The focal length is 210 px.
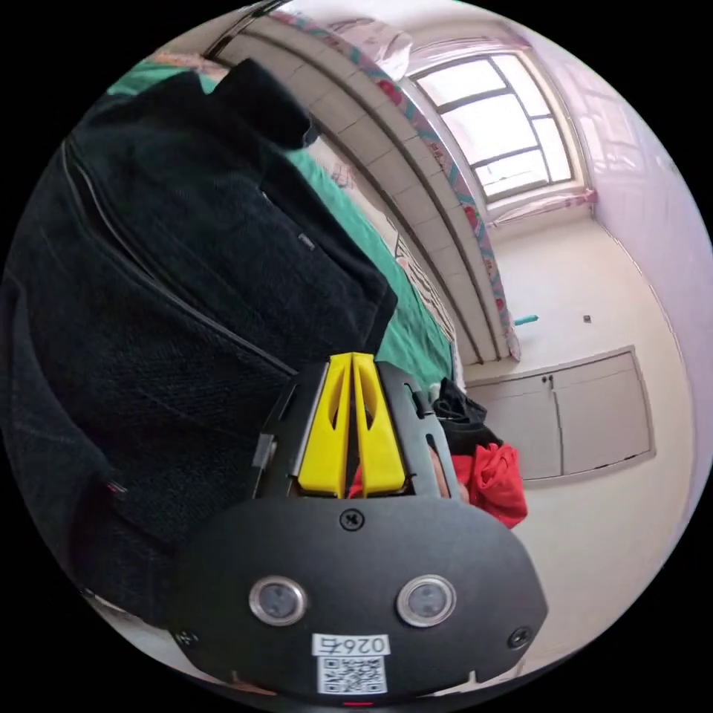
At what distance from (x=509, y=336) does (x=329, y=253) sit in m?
2.539

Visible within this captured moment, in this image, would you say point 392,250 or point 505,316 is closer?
point 392,250

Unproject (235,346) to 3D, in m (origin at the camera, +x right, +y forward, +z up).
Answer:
(-0.126, 0.192, 0.015)

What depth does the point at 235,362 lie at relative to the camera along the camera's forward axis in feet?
0.626

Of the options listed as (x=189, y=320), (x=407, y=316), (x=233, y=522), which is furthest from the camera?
(x=407, y=316)

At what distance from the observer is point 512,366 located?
2310 mm

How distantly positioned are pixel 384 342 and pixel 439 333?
40.4 cm

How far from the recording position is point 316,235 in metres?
0.311

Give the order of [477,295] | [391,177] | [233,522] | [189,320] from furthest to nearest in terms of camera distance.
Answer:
[477,295] > [391,177] > [189,320] > [233,522]

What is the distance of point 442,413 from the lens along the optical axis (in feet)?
1.505

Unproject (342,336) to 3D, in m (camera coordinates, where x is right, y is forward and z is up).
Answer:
(-0.023, 0.305, 0.036)

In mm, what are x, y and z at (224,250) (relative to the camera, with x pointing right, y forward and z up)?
(-151, 187, 124)

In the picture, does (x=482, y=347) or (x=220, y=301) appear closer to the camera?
(x=220, y=301)

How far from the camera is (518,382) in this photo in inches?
84.09

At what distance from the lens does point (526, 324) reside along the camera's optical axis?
233.2cm

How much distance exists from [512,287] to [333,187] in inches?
133.45

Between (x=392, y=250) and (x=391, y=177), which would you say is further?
(x=391, y=177)

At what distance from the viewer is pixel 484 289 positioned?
5.161 feet

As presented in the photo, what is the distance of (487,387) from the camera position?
8.080 ft

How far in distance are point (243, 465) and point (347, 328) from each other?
22.9cm

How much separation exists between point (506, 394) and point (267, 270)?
2831mm

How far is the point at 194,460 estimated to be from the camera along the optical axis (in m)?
0.142

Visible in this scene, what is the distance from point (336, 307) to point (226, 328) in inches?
6.48
